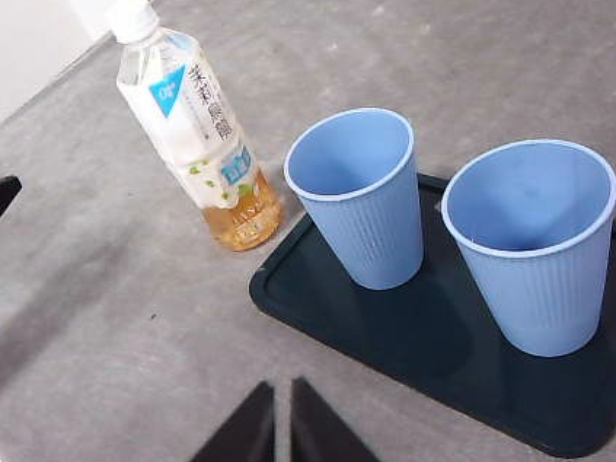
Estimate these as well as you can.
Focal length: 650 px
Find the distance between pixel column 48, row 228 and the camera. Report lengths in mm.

653

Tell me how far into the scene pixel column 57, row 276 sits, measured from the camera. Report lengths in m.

0.596

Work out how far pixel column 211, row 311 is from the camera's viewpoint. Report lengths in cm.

50.3

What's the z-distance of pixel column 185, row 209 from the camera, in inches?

23.6

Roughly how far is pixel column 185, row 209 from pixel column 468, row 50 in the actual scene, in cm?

29.8

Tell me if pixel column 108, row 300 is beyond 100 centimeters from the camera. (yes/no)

No

